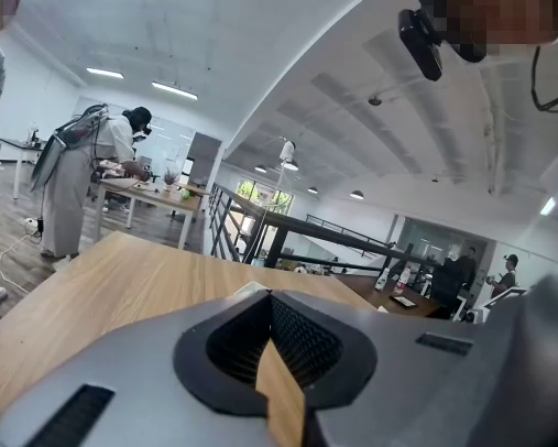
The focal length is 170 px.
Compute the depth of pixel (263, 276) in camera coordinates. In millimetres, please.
approx. 713 mm
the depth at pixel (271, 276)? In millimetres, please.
approx. 739 mm
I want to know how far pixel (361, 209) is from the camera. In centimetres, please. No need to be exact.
approx. 556 cm
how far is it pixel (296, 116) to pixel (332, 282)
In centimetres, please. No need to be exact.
approx. 445 cm
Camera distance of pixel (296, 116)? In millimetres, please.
approx. 3966 mm
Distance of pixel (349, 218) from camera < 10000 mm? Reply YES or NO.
YES
